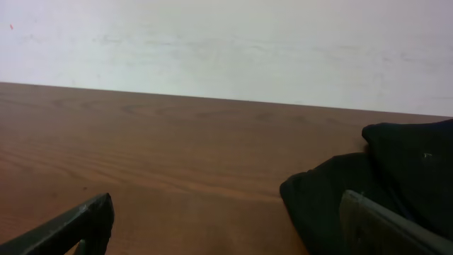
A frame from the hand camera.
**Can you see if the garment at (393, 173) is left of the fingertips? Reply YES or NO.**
NO

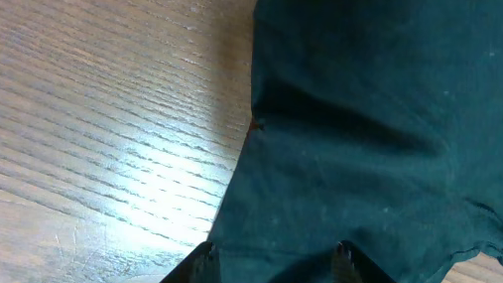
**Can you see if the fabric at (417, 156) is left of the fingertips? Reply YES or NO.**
NO

